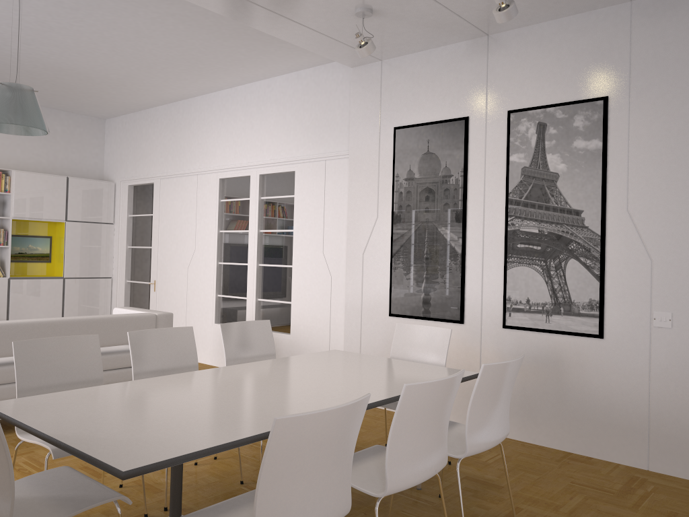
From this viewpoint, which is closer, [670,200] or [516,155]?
[670,200]

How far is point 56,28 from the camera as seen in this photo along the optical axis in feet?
18.5

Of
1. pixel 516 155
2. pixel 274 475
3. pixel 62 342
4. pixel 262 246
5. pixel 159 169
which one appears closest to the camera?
pixel 274 475

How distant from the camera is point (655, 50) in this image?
165 inches

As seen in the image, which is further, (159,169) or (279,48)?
(159,169)

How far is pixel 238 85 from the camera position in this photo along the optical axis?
7.35m

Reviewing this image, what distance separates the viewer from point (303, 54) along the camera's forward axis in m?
6.18

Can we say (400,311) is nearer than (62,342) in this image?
No

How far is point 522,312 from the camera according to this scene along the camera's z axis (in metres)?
4.74

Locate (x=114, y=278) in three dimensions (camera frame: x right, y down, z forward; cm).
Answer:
(-353, 50, 917)

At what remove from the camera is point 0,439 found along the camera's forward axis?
1.98m

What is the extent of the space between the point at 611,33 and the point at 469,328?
252cm

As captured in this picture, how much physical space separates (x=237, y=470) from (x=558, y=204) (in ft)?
9.93

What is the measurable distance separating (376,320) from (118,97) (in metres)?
4.95

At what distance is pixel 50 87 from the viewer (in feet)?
25.2

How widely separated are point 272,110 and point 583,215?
12.7 ft

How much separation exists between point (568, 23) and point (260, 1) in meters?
2.37

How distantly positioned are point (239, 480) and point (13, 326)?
221cm

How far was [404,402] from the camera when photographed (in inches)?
94.1

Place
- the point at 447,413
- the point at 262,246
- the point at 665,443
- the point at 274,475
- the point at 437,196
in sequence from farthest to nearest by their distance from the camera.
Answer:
the point at 262,246
the point at 437,196
the point at 665,443
the point at 447,413
the point at 274,475

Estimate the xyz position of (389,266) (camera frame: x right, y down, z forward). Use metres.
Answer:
(0.43, 0.20, 5.62)

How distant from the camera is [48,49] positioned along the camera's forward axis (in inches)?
245

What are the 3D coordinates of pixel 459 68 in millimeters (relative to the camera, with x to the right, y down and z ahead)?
(1001, -1550, 5206)
